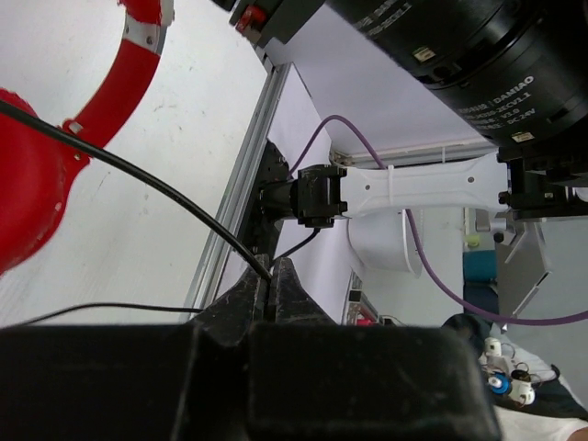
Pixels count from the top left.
Q: quick check: pixel (451,26) or pixel (324,204) closer to cam?
A: pixel (451,26)
Q: Work out how far pixel (455,164) is from the camera's viewpoint. Give it in millimeters.
A: 427
Q: Verify: pixel (104,197) has smaller depth from the camera than pixel (180,187). Return a boolean.
A: true
Q: distance camera pixel (547,42)
Give it in millimeters.
A: 124
Q: I'd like the distance from the camera to pixel (343,114). Give it in millimeters.
A: 774
Q: Measure the straight-line distance from pixel (343,114) to pixel (104,197). Give it in millimeters.
A: 564
Q: What's the distance between pixel (455,164) and pixel (324,204)? Give it in millimeters.
A: 168
